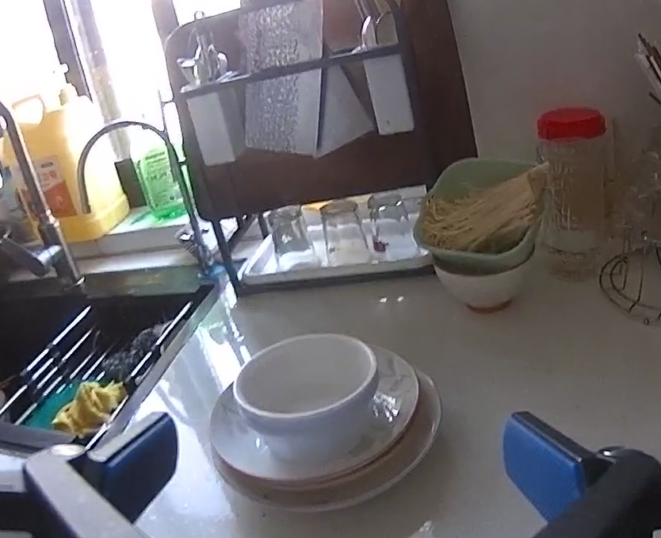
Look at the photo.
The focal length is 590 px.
1. Estimate depth: the point at (594, 205). [centimeters]
Roughly 65.0 centimetres.
2. What is the direct line distance between the point at (529, 370) and the point at (271, 262)? [centimeters]
Roughly 44.9 centimetres.
3. How far is the point at (594, 205) to the point at (284, 503)? [centimeters]
Roughly 49.0 centimetres.
